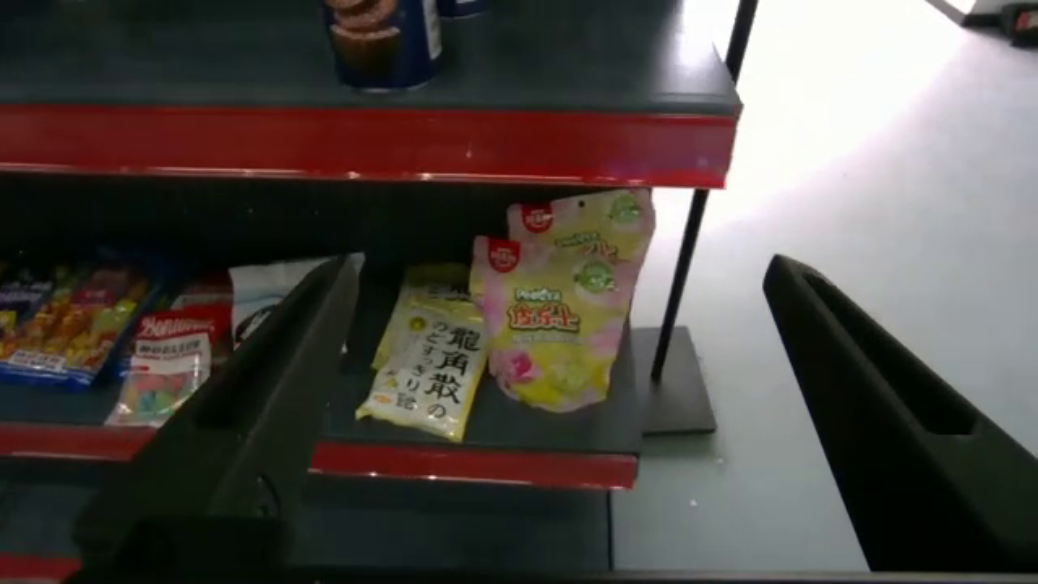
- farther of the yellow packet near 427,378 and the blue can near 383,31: the yellow packet
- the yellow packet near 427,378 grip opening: 116 millimetres
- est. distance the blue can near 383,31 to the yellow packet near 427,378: 437 millimetres
